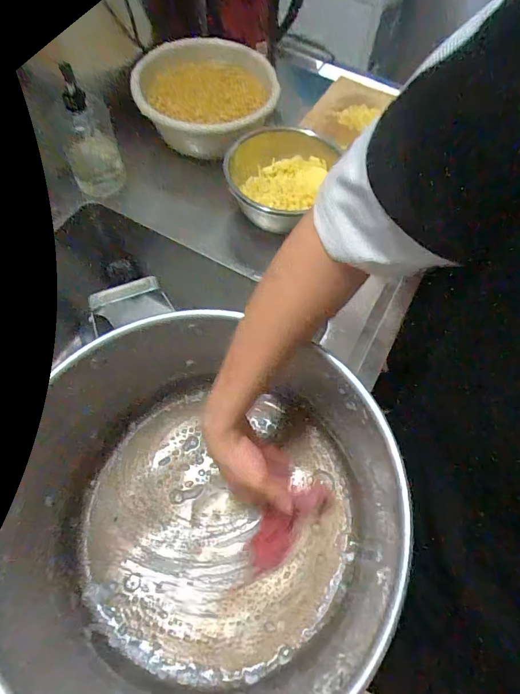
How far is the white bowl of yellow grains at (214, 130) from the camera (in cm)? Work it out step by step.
Opposite edges: (131, 95), (280, 95)
True span ≈ 28.8 cm
Apparent span = 280 - 131 = 149 px
Focal length ≈ 400 px
Distance from the camera = focal length * true span / apparent span = 400 * 28.8 / 149 = 77.3 cm
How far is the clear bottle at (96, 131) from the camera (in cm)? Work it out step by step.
Opposite edges: (63, 62), (103, 199)
True span ≈ 24.6 cm
Apparent span = sqrt((103 - 63)^2 + (199 - 62)^2) = 143 px
Distance from the camera = focal length * true span / apparent span = 400 * 24.6 / 143 = 68.8 cm
